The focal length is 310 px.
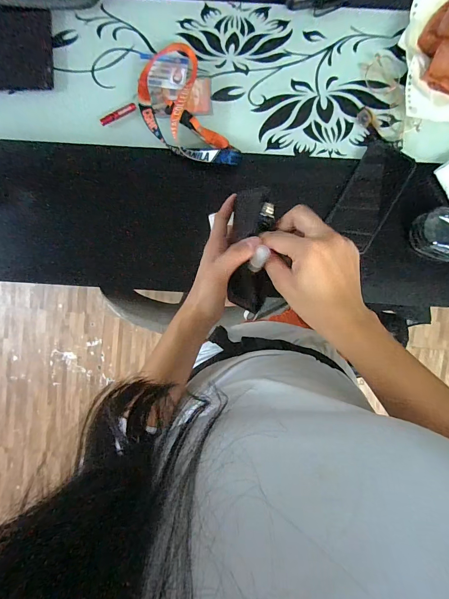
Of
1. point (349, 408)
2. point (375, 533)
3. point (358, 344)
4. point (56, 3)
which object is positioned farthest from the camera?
point (56, 3)

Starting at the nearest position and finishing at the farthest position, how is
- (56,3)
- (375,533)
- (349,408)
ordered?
(375,533) → (349,408) → (56,3)

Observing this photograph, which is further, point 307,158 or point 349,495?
point 307,158

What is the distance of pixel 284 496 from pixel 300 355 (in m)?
0.229

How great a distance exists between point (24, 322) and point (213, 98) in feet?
3.976

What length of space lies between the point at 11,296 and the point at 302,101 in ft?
4.276

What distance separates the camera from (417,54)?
0.464m

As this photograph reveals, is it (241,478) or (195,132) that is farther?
(195,132)

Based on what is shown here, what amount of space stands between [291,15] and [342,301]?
1.663 ft

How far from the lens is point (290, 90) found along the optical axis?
49.9cm

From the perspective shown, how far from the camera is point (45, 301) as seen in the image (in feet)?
4.217

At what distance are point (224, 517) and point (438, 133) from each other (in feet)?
2.024

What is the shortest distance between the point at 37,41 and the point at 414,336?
148.4cm

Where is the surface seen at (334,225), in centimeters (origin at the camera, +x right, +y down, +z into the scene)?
(18.6, -12.4, 52.1)

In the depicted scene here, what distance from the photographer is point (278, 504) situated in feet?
0.508

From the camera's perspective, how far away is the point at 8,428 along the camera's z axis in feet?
4.419

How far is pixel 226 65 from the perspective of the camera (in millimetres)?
498

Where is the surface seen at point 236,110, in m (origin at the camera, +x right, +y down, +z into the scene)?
(0.020, -0.308, 0.504)

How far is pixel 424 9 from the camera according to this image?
45.7 centimetres

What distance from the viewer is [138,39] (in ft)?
1.619

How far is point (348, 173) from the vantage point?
1.673ft

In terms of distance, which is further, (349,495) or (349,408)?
(349,408)

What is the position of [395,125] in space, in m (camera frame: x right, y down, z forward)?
(0.276, -0.279, 0.497)
